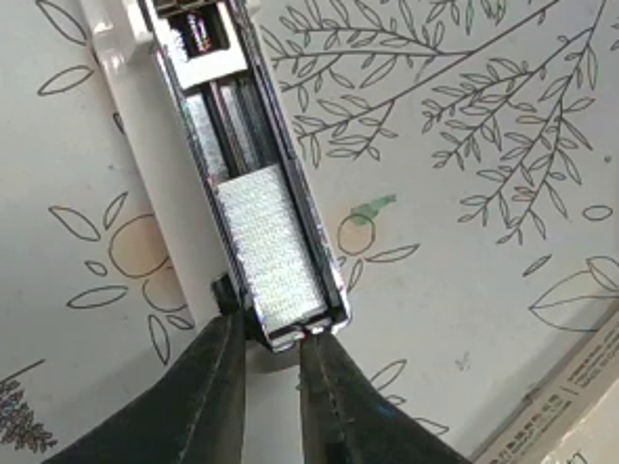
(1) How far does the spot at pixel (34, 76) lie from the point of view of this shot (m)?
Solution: 0.148m
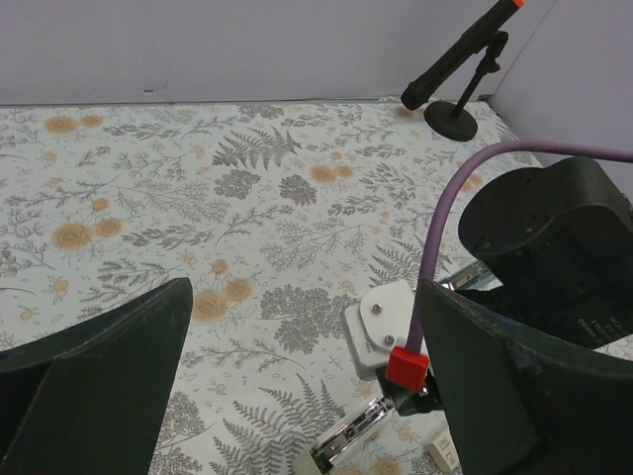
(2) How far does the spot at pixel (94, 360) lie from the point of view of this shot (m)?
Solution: 0.082m
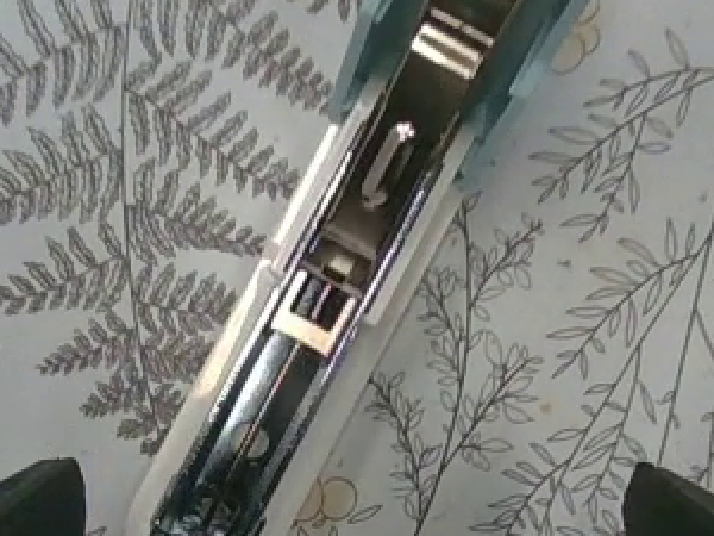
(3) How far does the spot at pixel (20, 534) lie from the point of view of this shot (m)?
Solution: 0.120m
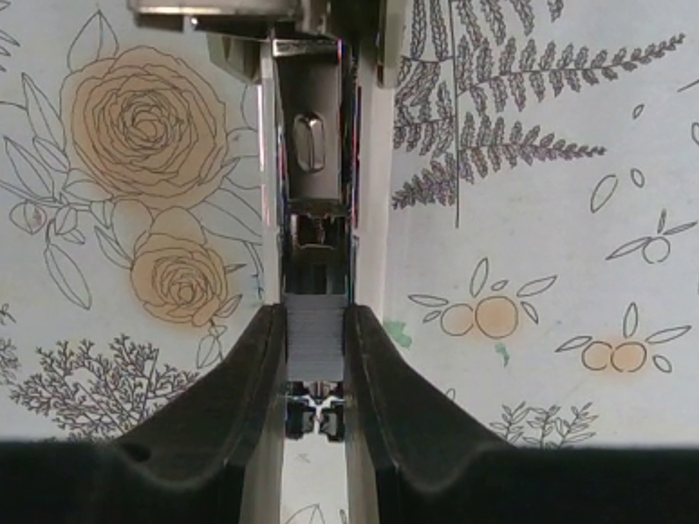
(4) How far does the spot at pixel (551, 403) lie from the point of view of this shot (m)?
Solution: 0.197m
